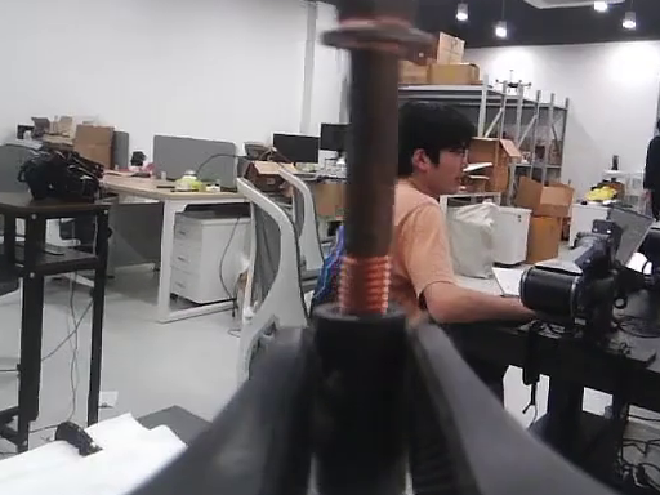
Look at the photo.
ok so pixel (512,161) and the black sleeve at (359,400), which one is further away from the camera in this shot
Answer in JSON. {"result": "pixel (512,161)"}
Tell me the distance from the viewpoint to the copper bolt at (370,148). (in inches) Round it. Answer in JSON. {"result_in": 4}
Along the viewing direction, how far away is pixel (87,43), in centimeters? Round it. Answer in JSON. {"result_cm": 495}
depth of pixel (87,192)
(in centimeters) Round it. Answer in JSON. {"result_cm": 222}
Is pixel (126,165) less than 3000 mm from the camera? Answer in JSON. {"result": false}
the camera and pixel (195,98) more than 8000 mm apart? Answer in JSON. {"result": false}
